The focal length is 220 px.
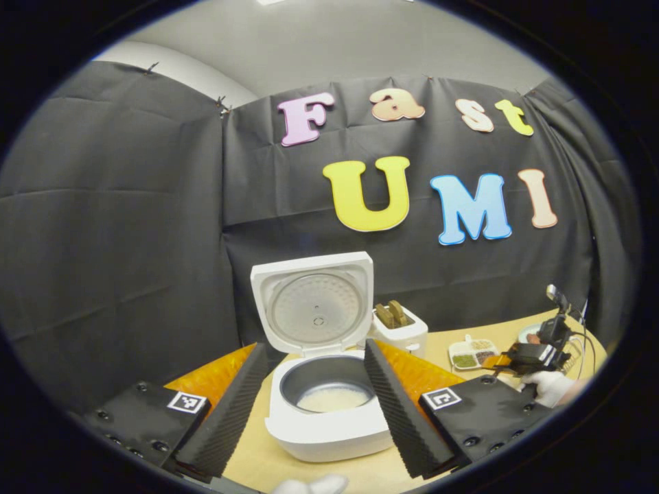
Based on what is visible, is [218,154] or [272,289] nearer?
[272,289]

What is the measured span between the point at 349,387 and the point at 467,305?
678 mm

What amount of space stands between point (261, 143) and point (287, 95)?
0.409m

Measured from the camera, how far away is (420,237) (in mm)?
856

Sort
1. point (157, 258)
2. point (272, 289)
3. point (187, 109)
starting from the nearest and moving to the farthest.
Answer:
1. point (272, 289)
2. point (157, 258)
3. point (187, 109)

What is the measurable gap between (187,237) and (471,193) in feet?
4.097

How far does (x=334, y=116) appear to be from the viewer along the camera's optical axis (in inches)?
35.91

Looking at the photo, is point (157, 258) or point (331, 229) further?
point (331, 229)

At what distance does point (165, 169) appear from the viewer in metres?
0.685

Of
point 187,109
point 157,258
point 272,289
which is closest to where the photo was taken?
point 272,289

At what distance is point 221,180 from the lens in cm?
103.2

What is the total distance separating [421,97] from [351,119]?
404 millimetres

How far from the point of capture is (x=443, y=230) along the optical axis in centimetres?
83.1

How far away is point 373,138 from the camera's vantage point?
0.872m

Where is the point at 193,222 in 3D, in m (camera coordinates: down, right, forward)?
(-0.128, -0.610, 0.850)

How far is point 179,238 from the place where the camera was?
766mm

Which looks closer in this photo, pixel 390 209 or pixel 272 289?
pixel 272 289

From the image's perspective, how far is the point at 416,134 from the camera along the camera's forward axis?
32.00 inches

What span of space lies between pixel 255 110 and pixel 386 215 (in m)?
1.022

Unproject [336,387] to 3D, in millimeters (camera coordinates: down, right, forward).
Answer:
(430, 26, 479)

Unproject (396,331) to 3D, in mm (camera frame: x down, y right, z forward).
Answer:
(280, 200, 579)

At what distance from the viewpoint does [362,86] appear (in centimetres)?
86.0

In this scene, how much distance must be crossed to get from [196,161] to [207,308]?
0.815m
